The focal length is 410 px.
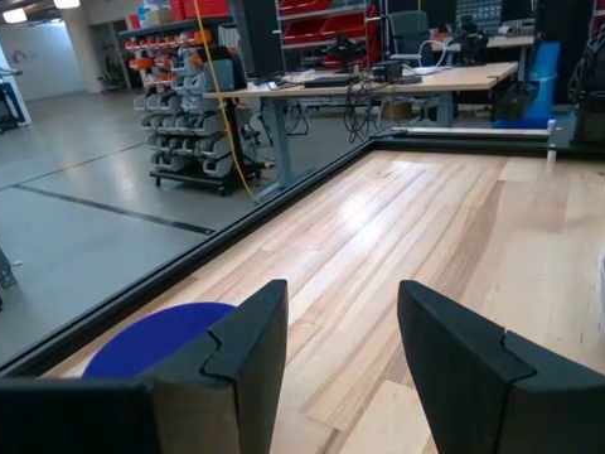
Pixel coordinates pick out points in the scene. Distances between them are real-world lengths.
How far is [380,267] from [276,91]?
86.56 inches

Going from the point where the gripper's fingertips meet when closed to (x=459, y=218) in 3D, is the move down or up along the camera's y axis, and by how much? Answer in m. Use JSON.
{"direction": "up", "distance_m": 0.030}

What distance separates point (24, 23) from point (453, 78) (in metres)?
5.670

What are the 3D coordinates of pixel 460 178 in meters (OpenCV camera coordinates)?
(0.244, -0.075, 0.626)

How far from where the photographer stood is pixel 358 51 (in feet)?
10.510

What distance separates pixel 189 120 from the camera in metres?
3.023

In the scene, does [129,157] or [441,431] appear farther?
[129,157]

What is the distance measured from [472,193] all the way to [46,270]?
2457 mm

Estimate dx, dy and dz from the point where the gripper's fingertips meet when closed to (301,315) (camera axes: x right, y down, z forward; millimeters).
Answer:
(-12, 60, 256)

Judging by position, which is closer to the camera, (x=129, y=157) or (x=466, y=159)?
(x=466, y=159)

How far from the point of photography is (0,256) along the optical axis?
221.0 centimetres

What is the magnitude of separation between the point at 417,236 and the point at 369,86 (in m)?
1.893

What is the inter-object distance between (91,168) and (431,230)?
170.80 inches

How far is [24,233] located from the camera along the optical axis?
283.3cm

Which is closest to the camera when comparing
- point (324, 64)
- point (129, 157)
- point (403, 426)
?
point (403, 426)

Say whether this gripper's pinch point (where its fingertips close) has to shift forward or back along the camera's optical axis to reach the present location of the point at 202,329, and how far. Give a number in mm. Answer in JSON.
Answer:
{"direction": "forward", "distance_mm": 207}

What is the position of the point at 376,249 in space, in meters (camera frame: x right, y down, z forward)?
(0.083, 0.025, 0.460)

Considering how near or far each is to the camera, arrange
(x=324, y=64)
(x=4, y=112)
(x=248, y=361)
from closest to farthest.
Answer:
(x=248, y=361) < (x=324, y=64) < (x=4, y=112)

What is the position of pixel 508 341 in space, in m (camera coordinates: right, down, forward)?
(0.036, 0.020, 0.070)

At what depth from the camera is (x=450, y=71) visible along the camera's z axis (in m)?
2.394

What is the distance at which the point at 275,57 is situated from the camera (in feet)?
9.870

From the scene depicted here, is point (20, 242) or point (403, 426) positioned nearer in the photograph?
point (403, 426)

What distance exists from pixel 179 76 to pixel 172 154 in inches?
24.71

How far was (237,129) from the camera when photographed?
3.055 meters

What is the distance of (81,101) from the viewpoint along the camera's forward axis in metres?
5.895

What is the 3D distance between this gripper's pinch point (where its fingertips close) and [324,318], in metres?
0.258

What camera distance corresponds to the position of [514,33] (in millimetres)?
3300
